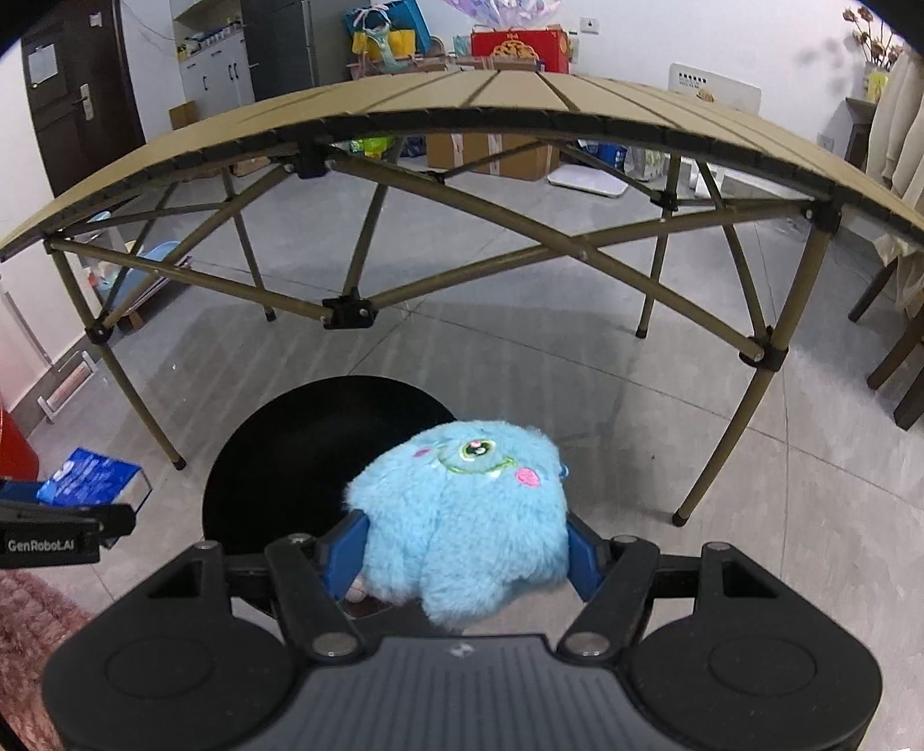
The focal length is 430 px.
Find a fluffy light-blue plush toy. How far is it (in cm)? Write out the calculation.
Pixel: (462, 520)
Endpoints: (366, 544), (566, 501)
Size in pixels = √((566 - 366)² + (544 - 501)²) = 205 px
Physical size ≈ 6.3 cm
Depth = focal length · physical size / size in pixels = 430 · 6.3 / 205 = 13.2 cm
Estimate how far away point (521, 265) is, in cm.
32.2
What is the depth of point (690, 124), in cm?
19.0
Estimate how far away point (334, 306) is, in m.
0.370
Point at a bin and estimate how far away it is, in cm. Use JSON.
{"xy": [289, 463], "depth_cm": 39.8}
